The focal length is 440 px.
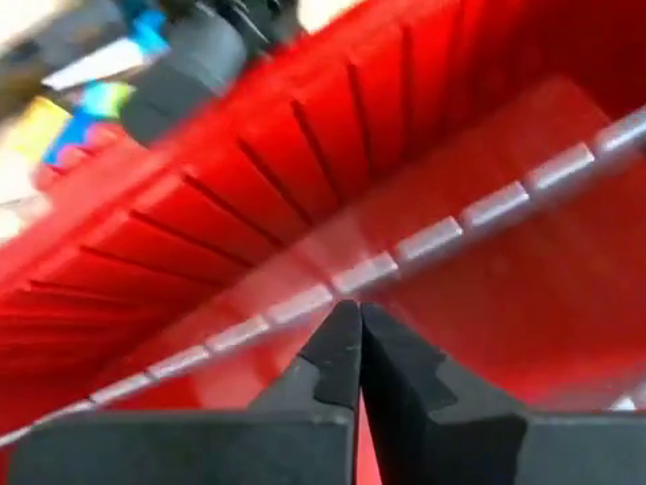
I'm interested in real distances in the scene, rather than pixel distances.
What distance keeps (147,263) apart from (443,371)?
0.647 ft

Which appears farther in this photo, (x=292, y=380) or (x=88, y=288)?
(x=88, y=288)

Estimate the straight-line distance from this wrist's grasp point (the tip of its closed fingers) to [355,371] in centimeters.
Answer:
3.9

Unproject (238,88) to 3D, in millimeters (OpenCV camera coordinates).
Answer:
(-33, -61, 173)

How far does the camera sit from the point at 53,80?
0.456 metres

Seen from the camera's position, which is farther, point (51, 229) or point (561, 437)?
point (51, 229)

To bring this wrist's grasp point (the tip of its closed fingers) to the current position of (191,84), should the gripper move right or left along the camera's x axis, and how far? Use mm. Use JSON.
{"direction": "left", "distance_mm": 58}

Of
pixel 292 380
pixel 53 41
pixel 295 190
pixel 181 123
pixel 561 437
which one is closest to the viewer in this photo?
pixel 561 437

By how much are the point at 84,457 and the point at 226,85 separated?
0.525 ft

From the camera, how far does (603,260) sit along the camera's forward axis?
0.298m

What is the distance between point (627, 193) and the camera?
30.0cm

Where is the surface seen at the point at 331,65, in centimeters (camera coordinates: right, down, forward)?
(0.3, -6.9, 16.9)

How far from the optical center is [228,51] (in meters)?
0.181

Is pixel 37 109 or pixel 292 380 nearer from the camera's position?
pixel 292 380

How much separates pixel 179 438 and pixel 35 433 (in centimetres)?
1.2

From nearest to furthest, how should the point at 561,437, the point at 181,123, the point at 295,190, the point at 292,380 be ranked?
the point at 561,437, the point at 292,380, the point at 181,123, the point at 295,190

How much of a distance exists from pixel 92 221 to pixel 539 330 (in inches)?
11.04

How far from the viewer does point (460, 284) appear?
0.310 metres

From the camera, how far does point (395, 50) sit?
18.0 cm

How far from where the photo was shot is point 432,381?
0.066 metres

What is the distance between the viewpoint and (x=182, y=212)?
203mm

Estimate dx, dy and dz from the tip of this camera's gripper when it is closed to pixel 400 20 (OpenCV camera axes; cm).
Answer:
(2.0, -10.4, 5.8)

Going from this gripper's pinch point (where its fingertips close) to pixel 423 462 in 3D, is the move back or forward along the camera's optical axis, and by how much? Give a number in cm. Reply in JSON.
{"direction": "back", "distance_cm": 4.9}

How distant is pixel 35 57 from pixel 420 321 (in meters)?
0.476

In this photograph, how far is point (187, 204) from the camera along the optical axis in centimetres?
19.9

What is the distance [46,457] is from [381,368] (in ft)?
0.182

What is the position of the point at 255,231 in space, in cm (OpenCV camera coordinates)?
(-4.3, -0.7, 27.3)
